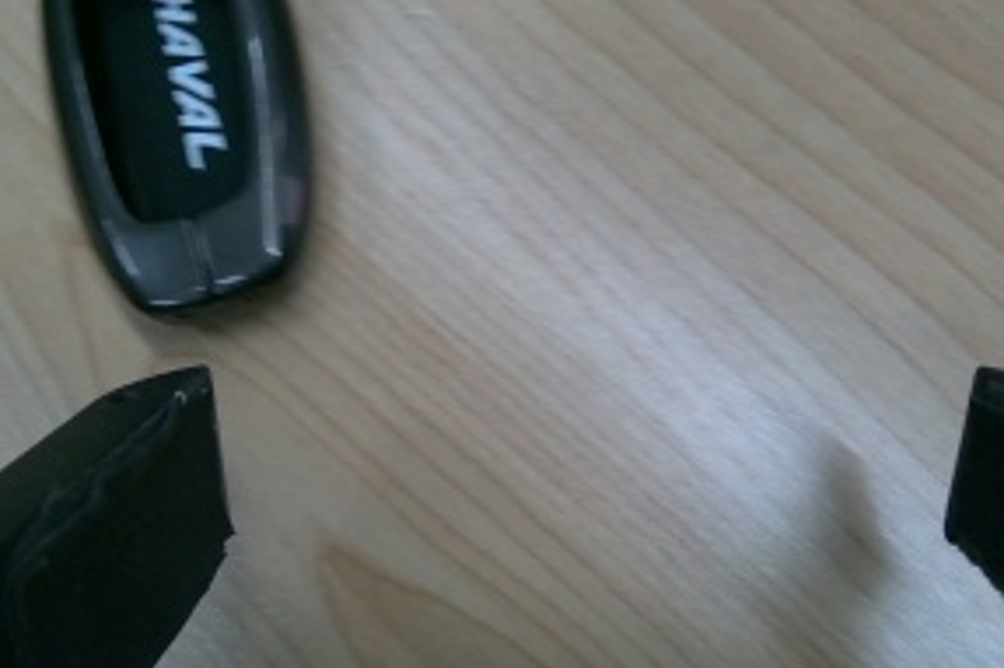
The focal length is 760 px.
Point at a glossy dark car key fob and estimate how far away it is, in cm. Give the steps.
Position in the image: (180, 96)
Endpoints: (65, 130), (303, 87)
Span in pixels = √((303 − 65)² + (130 − 87)²) = 242 px
True span ≈ 3.7 cm
Depth = focal length × true span ÷ span in pixels = 760 × 3.7 ÷ 242 = 11.6 cm
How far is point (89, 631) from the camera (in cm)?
6.2
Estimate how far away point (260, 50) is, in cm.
12.0
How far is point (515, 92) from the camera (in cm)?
13.5
